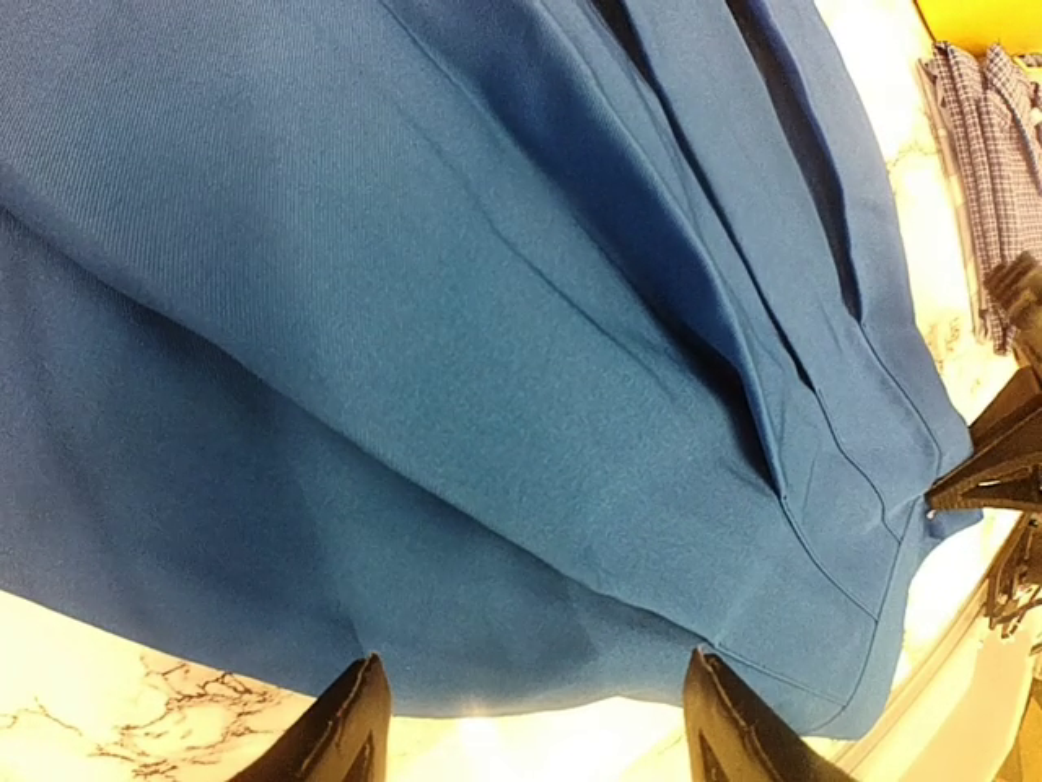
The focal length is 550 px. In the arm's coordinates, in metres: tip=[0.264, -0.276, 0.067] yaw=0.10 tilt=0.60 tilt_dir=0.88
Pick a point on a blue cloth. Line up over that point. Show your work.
Blue cloth: pixel (453, 346)
Going straight down, the gripper lands at: (455, 603)
Gap right in the picture ≈ -0.001 m
Gap up in the picture ≈ 0.065 m
Picture right, in the arm's axes = (cos(yaw), sin(yaw)) = (cos(0.10), sin(0.10)) = (0.995, 0.100)
Picture up, in the arm's axes = (-sin(yaw), cos(yaw)) = (-0.100, 0.995)
Move = gap right × picture right + gap up × picture up = -0.001 × (0.995, 0.100) + 0.065 × (-0.100, 0.995) = (-0.007, 0.065) m
New position = tip + move = (0.264, -0.276) + (-0.007, 0.065) = (0.257, -0.211) m
Length of the move = √((-0.007)² + 0.065²) = 0.065 m
Lined up to begin with (within 0.02 m)? 0.065 ≥ 0.02, so no
